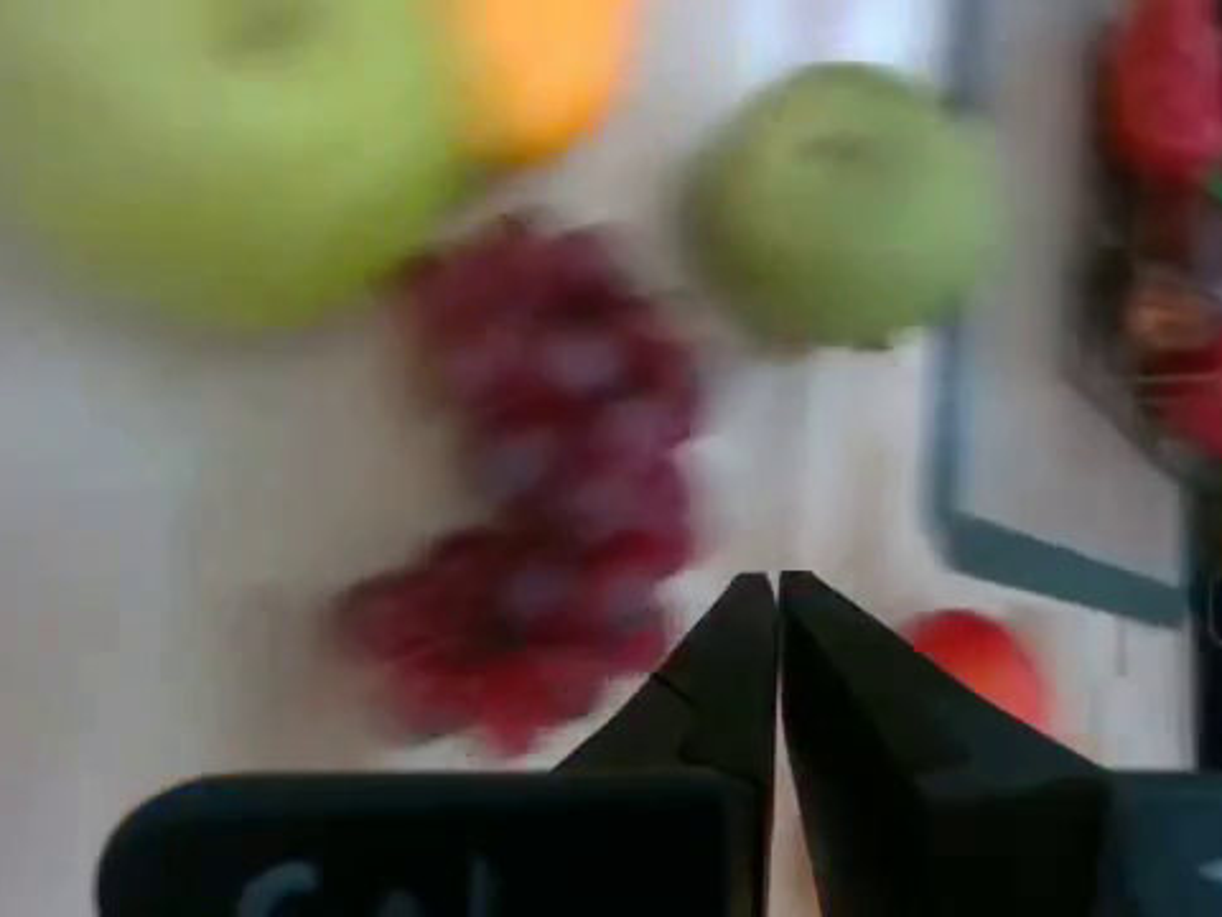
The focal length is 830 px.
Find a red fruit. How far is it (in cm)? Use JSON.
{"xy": [963, 640], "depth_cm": 26.5}
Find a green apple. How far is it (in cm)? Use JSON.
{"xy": [212, 138], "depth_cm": 10.9}
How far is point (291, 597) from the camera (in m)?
0.166
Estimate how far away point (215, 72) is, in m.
0.111
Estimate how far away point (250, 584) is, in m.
0.161
